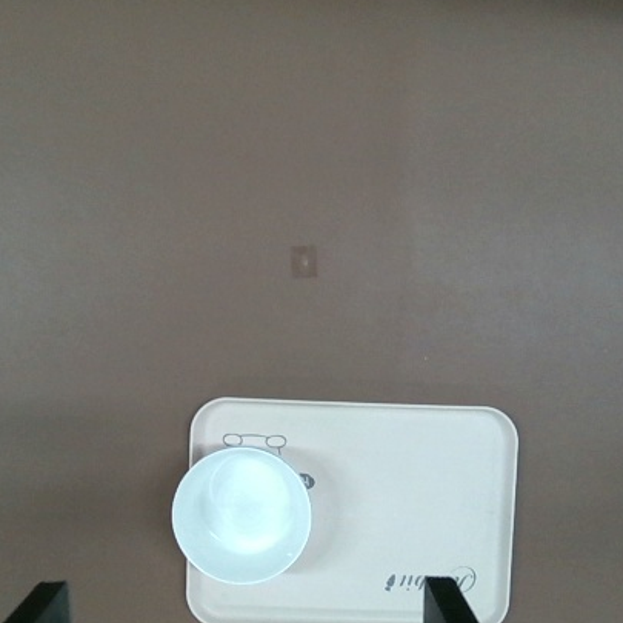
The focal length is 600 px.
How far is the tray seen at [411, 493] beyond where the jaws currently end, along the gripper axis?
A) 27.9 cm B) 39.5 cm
B
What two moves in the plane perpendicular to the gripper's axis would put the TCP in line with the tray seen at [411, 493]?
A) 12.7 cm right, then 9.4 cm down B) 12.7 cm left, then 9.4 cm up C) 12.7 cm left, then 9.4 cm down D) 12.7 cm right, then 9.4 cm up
A
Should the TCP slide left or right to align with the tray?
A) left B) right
B
